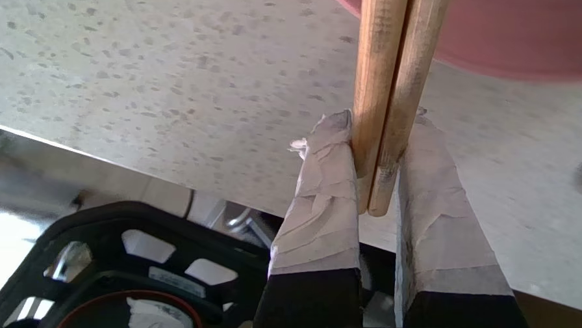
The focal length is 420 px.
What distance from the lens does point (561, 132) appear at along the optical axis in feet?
0.58

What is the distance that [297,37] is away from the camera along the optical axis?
0.15 meters

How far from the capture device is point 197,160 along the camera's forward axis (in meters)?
0.20

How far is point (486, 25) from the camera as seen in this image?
12.7 centimetres

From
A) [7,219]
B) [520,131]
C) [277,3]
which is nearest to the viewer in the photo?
[277,3]

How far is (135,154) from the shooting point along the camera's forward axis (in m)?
0.20

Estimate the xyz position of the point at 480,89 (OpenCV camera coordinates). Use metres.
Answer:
(0.075, -0.029, 0.159)

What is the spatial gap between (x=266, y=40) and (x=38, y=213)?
5.788 feet

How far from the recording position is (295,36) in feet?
0.48

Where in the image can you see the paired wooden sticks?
(396, 38)

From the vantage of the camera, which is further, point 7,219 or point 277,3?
point 7,219

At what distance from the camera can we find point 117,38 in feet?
0.49

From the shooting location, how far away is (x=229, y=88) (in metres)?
0.16

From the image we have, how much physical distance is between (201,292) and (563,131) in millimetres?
236

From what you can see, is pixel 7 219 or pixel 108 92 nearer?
pixel 108 92

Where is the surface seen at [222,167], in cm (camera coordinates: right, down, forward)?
(-3.1, 0.1, 19.9)

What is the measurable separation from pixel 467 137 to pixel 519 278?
15.2 centimetres
